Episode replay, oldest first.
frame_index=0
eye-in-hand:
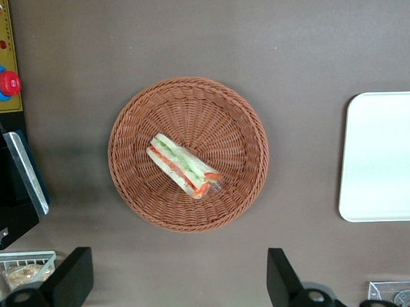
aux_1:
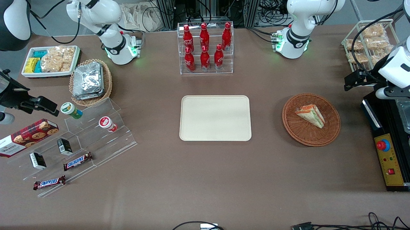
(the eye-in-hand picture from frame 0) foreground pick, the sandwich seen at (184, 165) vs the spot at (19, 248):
the sandwich seen at (184, 165)
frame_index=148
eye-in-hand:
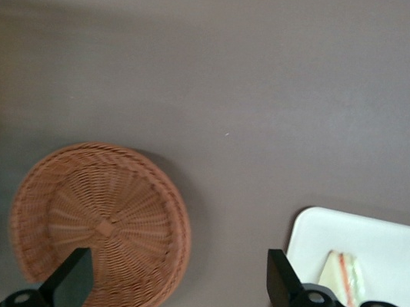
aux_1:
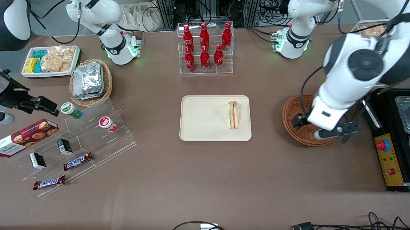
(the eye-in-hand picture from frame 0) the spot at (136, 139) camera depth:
58cm
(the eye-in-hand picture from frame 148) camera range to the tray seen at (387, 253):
49cm
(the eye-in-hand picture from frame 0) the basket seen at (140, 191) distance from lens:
59cm
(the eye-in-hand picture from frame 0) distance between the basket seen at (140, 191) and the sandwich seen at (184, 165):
14cm
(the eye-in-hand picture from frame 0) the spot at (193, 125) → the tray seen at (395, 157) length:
41cm
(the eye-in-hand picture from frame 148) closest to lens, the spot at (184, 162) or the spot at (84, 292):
the spot at (84, 292)
